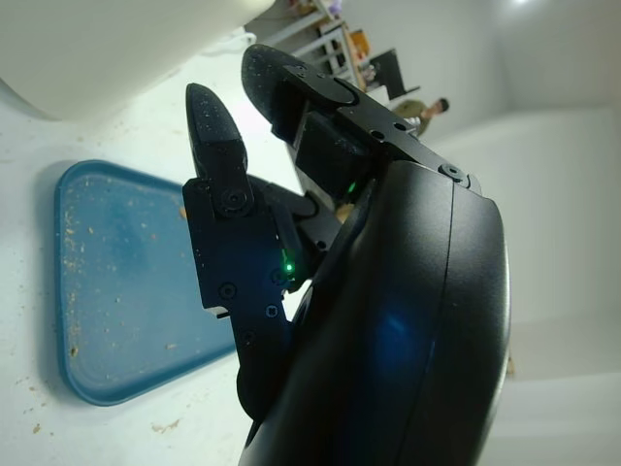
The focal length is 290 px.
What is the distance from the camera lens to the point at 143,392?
20.9 cm

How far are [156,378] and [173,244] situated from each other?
111 mm

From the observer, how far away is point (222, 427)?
27.7 cm

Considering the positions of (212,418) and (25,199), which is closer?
(25,199)

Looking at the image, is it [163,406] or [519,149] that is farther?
[519,149]

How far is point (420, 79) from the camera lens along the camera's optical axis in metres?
3.23

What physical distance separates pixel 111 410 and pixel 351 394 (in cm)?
22.0

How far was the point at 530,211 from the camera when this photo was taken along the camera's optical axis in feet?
9.84

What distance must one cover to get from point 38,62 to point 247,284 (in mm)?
206

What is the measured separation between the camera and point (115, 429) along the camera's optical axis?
19.5 cm

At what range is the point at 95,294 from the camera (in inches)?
7.90

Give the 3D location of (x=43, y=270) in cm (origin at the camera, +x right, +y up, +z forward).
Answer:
(-16.1, -2.5, 17.9)

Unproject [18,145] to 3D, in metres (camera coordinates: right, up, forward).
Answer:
(-0.181, 0.054, 0.183)

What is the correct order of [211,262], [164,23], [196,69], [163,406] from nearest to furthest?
[211,262], [164,23], [163,406], [196,69]

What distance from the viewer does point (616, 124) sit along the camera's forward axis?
2505 millimetres

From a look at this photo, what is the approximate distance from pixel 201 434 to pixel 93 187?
8.85 inches

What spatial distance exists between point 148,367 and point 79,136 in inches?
7.24

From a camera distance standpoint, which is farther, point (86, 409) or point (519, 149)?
point (519, 149)

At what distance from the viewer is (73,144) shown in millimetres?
216

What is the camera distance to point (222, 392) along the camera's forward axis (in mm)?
284

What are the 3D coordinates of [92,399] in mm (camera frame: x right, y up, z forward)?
(-131, -106, 180)

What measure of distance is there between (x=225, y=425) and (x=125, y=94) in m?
0.30

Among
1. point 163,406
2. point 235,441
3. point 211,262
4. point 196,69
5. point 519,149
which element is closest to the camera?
point 211,262
